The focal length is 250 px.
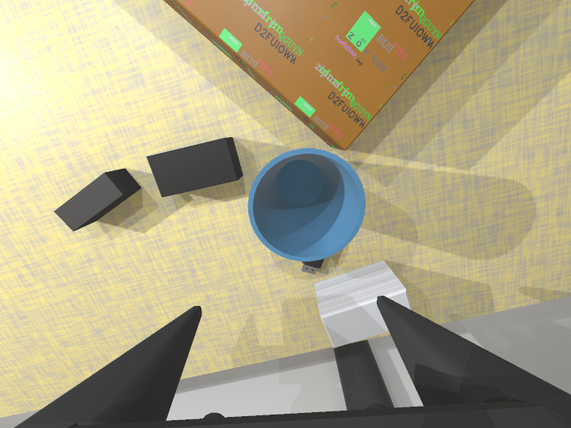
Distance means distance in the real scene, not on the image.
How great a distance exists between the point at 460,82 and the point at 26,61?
1.148ft

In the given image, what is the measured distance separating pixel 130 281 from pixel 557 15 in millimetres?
435

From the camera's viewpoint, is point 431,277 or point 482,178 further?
point 431,277

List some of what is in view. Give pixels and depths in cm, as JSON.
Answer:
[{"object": "cup", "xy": [306, 204], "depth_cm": 23.3}, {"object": "block", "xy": [358, 302], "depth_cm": 21.2}]

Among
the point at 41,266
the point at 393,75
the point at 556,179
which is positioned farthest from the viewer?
the point at 41,266

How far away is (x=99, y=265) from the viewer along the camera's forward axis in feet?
0.843

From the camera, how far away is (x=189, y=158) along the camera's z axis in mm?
198

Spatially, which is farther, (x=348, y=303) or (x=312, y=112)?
(x=348, y=303)

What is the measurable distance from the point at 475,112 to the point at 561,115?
7.3cm

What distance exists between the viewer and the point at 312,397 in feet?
1.850

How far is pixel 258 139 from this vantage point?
22.0 centimetres

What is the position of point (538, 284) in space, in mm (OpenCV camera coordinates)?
(262, 73, 262)

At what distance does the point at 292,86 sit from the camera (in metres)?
0.153

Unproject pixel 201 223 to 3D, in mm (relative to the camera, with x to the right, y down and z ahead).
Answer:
(-81, 10, 243)

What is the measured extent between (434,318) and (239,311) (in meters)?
0.211

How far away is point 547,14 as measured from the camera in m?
0.192

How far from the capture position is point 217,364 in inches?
11.61

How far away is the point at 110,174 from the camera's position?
0.206 m
